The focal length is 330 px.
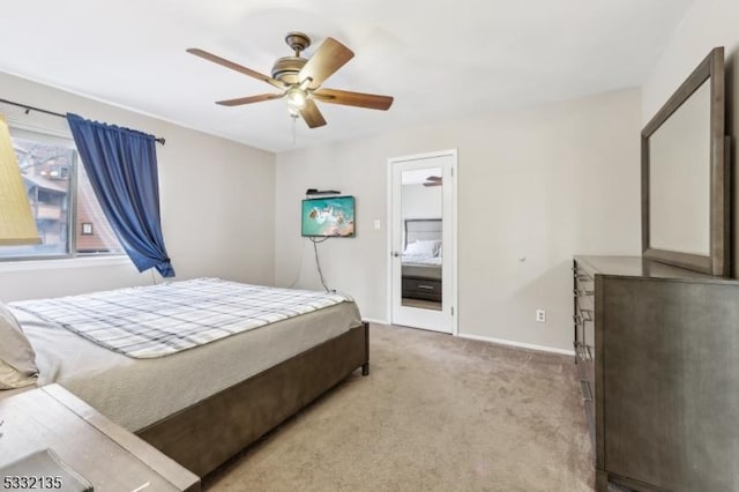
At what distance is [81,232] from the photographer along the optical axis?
10.2 feet

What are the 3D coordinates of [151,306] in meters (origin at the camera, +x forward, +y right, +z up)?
(2.27, -1.50, -0.42)

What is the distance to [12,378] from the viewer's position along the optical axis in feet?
3.48

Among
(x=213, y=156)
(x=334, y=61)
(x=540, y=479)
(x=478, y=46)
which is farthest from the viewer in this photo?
(x=213, y=156)

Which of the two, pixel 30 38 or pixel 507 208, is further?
pixel 507 208

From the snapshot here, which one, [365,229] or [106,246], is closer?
[106,246]

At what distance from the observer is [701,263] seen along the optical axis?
153 centimetres

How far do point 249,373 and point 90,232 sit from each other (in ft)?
8.73

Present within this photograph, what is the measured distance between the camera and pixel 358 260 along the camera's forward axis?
4367 mm

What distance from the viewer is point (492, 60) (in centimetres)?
247

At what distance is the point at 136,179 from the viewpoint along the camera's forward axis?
3.32 m

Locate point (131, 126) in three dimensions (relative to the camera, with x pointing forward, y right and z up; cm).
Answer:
(338, -245, 123)

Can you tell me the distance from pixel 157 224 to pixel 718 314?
424 cm

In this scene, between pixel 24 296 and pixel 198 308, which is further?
pixel 24 296

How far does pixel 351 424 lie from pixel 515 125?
3.12 m

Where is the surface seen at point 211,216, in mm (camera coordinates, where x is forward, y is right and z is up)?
(4180, -1999, 373)

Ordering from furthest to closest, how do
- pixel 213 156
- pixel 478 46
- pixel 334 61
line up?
pixel 213 156
pixel 478 46
pixel 334 61

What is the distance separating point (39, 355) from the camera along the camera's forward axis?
1317 millimetres

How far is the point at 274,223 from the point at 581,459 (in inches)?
178

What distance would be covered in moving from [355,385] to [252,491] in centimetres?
111

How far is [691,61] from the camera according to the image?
74.1 inches

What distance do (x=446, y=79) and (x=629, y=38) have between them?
1.23 metres

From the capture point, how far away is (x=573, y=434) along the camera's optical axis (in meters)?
1.88
